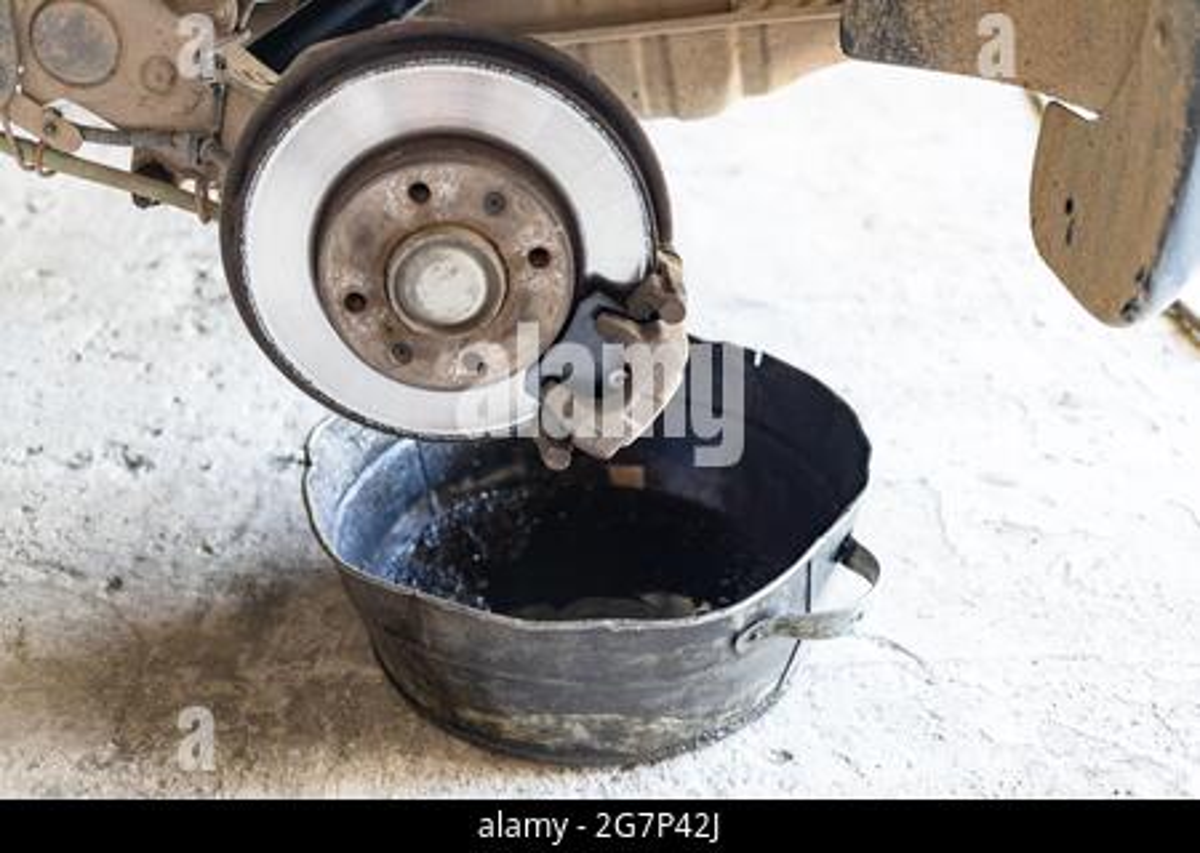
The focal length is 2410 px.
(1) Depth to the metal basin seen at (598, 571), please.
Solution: 1.9 m.
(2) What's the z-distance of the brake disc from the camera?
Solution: 1.4 m.
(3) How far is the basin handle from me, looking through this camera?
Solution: 1.6 m.
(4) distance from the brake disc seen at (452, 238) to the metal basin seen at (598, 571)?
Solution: 0.5 m.
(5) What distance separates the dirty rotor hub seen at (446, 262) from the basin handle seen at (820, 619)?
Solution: 0.4 m.
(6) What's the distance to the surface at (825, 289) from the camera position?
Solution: 2.3 m.
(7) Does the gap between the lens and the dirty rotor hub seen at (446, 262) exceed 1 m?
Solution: Yes.
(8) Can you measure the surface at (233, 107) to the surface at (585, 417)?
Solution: 0.3 m.
